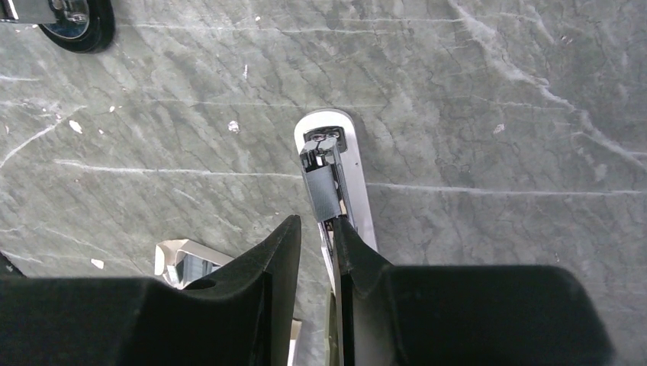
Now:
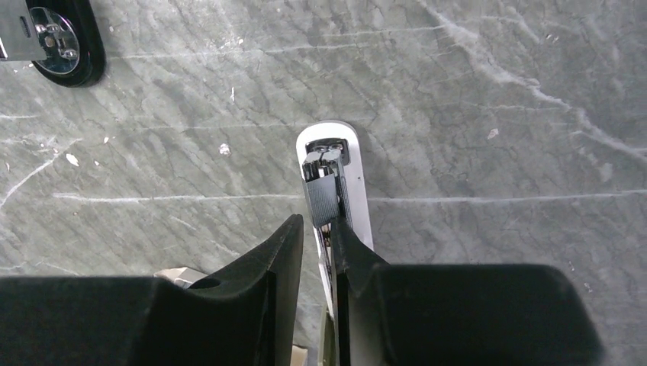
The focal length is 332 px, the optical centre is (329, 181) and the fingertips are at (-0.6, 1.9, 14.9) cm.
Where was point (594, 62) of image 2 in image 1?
[603, 67]
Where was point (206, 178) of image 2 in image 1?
[213, 154]
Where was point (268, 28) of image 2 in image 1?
[287, 7]
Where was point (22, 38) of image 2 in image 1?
out of view
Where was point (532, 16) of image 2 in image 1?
[550, 16]
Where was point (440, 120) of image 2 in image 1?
[450, 112]
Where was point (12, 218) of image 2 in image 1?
[10, 181]
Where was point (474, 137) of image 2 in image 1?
[481, 131]
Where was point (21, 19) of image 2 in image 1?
out of view
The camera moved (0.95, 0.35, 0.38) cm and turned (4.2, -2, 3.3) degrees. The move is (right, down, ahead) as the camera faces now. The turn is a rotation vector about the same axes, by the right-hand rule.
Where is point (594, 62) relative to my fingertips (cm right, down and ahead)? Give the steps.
In image 1: (603, 67)
Lens distortion: small
With the camera's turn undone = (603, 67) rotated by (-4.2, 2, -3.3) degrees = (610, 75)
Disparity in x = 610 - 594 = 16 px
Pixels from centre = 610 - 329 = 281 px
Depth = (focal length · move right - pixels from centre · move ahead) / disparity = (332 · 0.95 - 281 · 0.38) / 16 = (315.4 - 106.78) / 16 = 208.62 / 16 = 13.0 cm
Right of the camera = (x - centre x) · depth / focal length = (594 - 329) · 13.0 / 332 = 10.4 cm
Down from the camera = (y - centre y) · depth / focal length = (62 - 181) · 13.0 / 332 = -4.7 cm
From the fingertips = (right, down, depth) - fingertips = (10.4, -4.7, 13.0) - (-0.6, 1.9, 14.9) = (11.0, -6.6, -1.9) cm
Would the fingertips close on that exact spot? no
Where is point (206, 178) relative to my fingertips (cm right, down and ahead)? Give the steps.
In image 1: (213, 154)
Lens distortion: small
With the camera's turn undone = (213, 154) rotated by (-4.2, 2, -3.3) degrees = (225, 185)
Disparity in x = 225 - 206 = 19 px
Pixels from centre = 225 - 329 = -104 px
Depth = (focal length · move right - pixels from centre · move ahead) / disparity = (332 · 0.95 - (-104) · 0.38) / 19 = (315.4 - (-39.52)) / 19 = 354.92 / 19 = 18.7 cm
Right of the camera = (x - centre x) · depth / focal length = (206 - 329) · 18.7 / 332 = -6.9 cm
Down from the camera = (y - centre y) · depth / focal length = (178 - 181) · 18.7 / 332 = -0.2 cm
From the fingertips = (right, down, depth) - fingertips = (-6.9, -0.2, 18.7) - (-0.6, 1.9, 14.9) = (-6.3, -2.1, 3.8) cm
Would the fingertips close on that exact spot? no
